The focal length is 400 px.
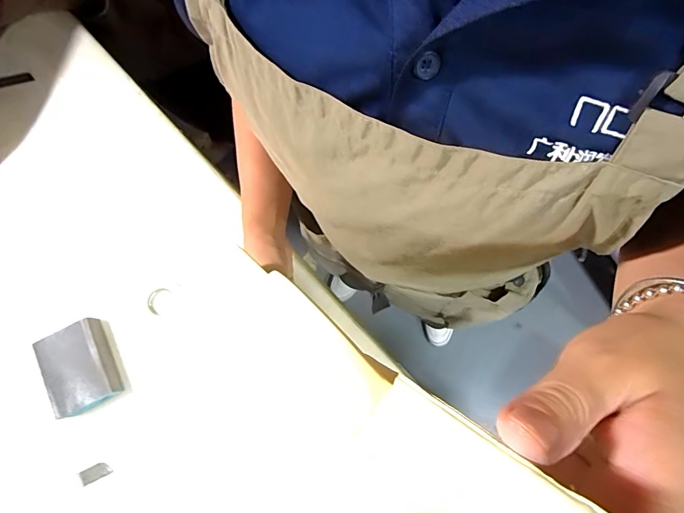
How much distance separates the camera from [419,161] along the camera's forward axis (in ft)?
0.596

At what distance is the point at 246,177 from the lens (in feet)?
1.418

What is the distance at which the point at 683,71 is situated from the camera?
127 millimetres

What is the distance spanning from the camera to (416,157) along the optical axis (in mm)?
180

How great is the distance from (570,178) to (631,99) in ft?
0.113

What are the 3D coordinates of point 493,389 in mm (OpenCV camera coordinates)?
(452, 394, 1158)

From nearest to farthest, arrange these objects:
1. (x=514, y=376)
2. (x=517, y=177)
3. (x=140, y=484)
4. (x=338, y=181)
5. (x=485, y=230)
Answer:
(x=517, y=177) < (x=485, y=230) < (x=338, y=181) < (x=140, y=484) < (x=514, y=376)

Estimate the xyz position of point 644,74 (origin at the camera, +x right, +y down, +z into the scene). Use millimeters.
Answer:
(105, -63, 132)

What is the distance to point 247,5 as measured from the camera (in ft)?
0.621

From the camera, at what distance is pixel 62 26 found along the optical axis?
614 mm

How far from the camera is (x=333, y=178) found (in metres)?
0.220

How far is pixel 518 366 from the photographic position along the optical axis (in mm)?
1175

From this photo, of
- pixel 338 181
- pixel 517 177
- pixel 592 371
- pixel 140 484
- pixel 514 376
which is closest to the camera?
pixel 592 371

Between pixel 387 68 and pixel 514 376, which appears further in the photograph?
pixel 514 376

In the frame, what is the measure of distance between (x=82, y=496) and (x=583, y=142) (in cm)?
59.9

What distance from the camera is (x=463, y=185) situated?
18.1cm

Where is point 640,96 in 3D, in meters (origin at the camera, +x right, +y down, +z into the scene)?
(0.106, -0.057, 0.135)

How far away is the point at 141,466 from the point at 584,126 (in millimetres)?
545

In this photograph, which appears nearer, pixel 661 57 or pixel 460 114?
pixel 661 57

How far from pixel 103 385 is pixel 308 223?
11.86 inches

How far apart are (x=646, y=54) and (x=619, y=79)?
1.0cm

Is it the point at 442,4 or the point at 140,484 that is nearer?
the point at 442,4

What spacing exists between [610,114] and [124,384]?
54.4 cm
